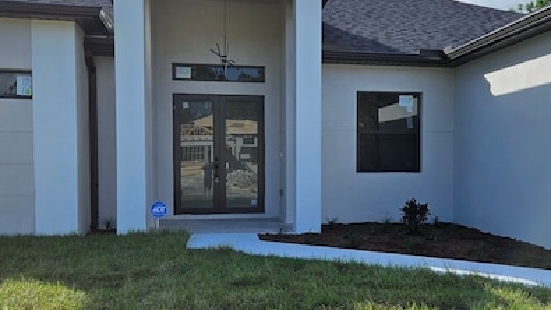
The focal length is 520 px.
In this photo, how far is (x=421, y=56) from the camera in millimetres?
10177

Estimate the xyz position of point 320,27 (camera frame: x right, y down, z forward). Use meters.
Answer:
(0.74, -2.07, 8.62)

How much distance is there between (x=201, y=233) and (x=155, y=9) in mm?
4535

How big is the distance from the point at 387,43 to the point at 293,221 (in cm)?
437

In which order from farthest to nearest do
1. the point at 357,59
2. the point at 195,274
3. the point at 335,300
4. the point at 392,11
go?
the point at 392,11, the point at 357,59, the point at 195,274, the point at 335,300

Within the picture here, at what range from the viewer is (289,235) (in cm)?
842

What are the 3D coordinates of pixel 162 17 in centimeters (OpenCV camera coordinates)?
(-215, -262, 1041)

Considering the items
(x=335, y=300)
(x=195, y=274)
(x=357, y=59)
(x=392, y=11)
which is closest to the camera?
(x=335, y=300)

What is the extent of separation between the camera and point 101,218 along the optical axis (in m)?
9.80

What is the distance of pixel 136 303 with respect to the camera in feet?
15.4

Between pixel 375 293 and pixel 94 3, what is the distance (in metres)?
9.50

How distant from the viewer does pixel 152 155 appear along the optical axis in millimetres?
9775

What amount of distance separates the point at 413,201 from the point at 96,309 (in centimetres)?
605

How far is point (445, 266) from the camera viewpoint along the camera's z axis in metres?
6.23

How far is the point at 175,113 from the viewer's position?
34.0 feet

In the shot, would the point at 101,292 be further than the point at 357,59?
No

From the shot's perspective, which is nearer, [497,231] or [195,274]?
[195,274]

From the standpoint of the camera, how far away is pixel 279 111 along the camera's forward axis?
34.8 ft

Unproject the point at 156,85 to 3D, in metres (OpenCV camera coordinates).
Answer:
(-2.24, -1.30, 10.27)

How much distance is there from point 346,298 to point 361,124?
5.96 meters

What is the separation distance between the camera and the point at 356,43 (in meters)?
10.5

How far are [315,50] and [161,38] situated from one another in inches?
133

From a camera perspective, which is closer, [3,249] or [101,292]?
[101,292]
